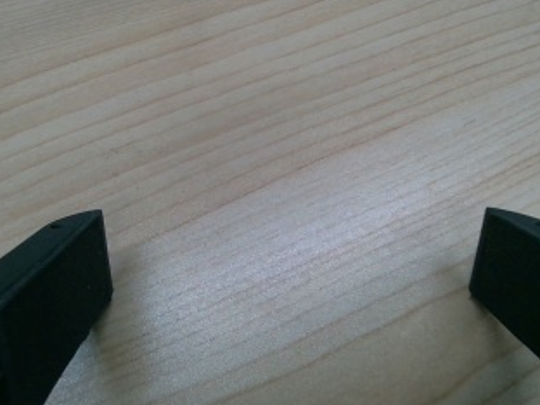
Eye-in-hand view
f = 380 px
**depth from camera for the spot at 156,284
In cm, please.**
10.4 cm

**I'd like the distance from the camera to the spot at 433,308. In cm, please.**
10.6 cm

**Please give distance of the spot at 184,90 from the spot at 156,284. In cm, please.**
7.1 cm

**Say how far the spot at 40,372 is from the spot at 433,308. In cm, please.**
9.5 cm

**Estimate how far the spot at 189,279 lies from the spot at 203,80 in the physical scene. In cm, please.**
7.4 cm

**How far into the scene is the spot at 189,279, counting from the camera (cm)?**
10.5 cm

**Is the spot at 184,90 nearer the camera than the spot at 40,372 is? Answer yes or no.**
No

